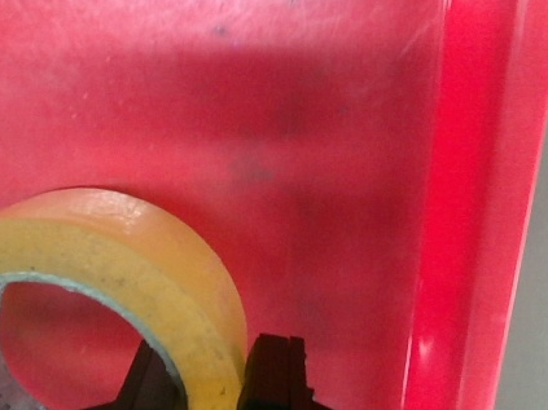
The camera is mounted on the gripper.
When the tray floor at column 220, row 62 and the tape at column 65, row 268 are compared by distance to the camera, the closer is the tape.
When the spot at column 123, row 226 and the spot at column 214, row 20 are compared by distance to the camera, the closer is the spot at column 123, row 226.
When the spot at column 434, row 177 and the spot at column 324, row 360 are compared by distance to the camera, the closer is the spot at column 434, row 177.
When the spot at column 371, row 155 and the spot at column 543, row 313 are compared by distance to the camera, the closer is the spot at column 371, row 155.
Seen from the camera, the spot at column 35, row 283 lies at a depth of 191 mm.
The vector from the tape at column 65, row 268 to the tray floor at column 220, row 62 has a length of 85 mm.
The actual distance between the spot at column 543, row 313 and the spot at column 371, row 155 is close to 103 mm.
